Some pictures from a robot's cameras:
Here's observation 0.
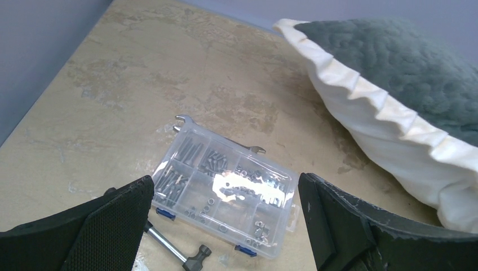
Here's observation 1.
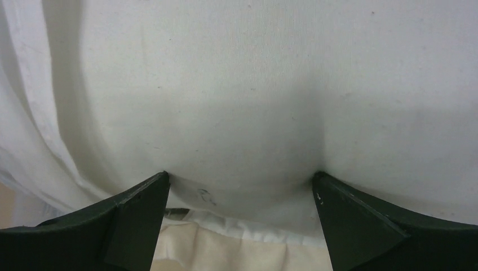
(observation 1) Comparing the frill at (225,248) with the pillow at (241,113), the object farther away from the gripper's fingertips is the frill.
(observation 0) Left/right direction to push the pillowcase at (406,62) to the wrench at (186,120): left.
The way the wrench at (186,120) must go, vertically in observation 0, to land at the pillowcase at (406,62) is up.
